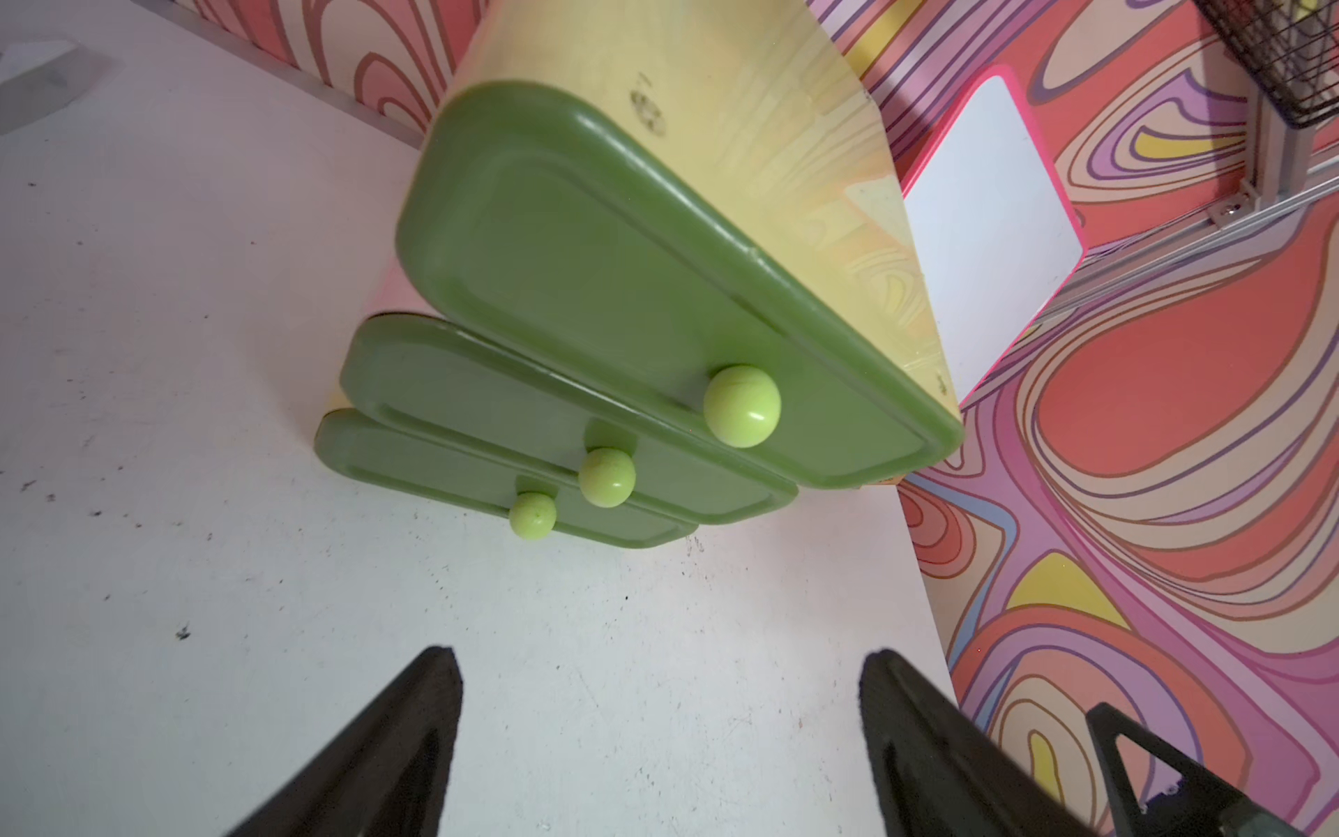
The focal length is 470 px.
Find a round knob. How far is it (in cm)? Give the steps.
Location: (741, 405)
Edges: (704, 406), (780, 406)
Size in the image = 780 - 704 = 76 px
True size ~ 2.4 cm
Depth = focal length * true size / size in the image = 470 * 2.4 / 76 = 14.8 cm
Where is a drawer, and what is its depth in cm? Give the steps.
Location: (457, 475)
Edges: (317, 433), (675, 538)
Size in the image = sqrt((675 - 317)**2 + (538 - 433)**2) = 373 px
True size ~ 19.2 cm
Depth = focal length * true size / size in the image = 470 * 19.2 / 373 = 24.2 cm
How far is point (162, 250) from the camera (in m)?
0.216
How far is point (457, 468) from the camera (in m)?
0.218
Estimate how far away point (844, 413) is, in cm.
16.5
